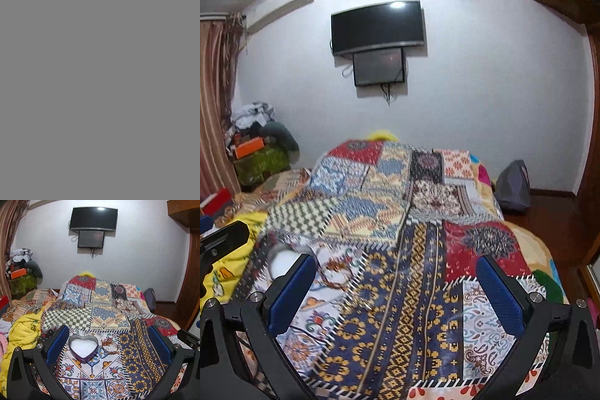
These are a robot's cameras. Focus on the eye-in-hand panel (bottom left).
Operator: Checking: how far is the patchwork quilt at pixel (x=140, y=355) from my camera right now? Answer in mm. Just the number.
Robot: 272
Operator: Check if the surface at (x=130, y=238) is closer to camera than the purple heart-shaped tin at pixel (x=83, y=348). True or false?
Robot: False
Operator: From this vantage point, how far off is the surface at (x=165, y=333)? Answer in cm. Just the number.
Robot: 31.1
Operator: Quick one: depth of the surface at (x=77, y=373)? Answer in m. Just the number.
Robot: 0.200
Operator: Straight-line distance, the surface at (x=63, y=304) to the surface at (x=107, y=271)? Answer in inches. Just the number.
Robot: 43.7
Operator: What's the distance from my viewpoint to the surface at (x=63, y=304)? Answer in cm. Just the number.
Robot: 60.2
